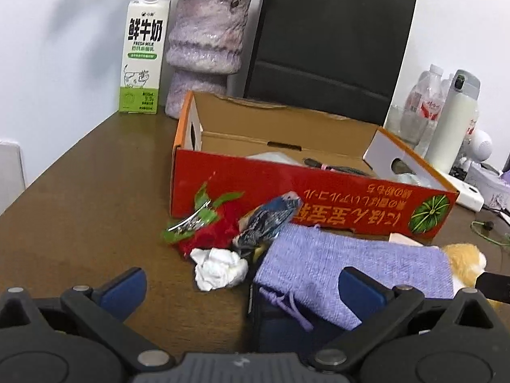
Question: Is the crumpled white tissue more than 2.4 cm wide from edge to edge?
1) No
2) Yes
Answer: 2) Yes

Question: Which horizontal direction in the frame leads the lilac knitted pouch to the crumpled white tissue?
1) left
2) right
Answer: 1) left

